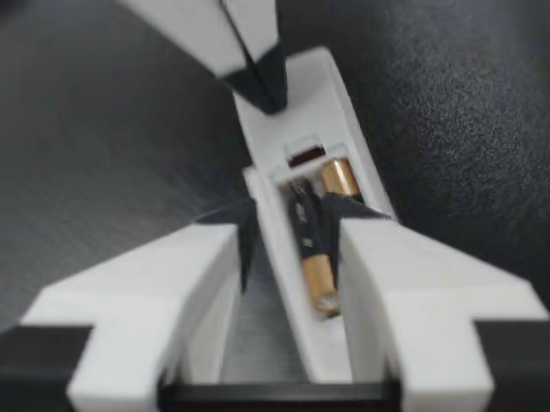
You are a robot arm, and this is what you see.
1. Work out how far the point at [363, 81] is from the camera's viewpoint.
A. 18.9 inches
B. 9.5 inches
B. 9.5 inches
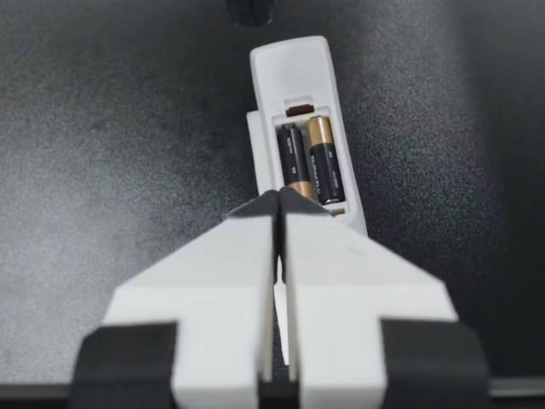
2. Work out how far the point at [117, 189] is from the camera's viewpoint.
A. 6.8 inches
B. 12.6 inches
B. 12.6 inches
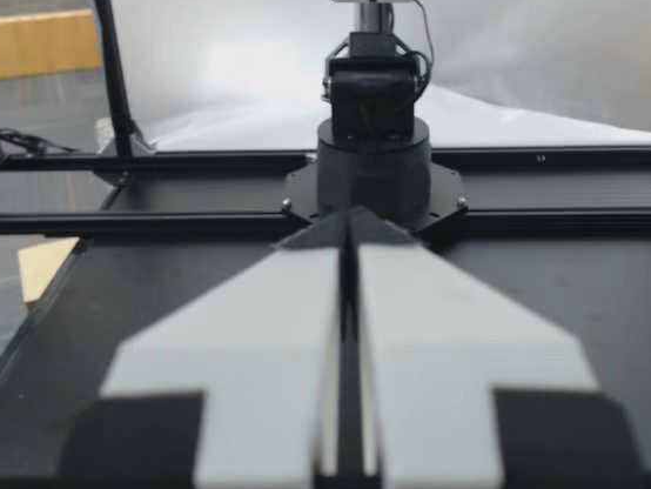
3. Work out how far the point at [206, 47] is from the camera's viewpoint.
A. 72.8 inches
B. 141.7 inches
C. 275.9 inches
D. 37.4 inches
D. 37.4 inches
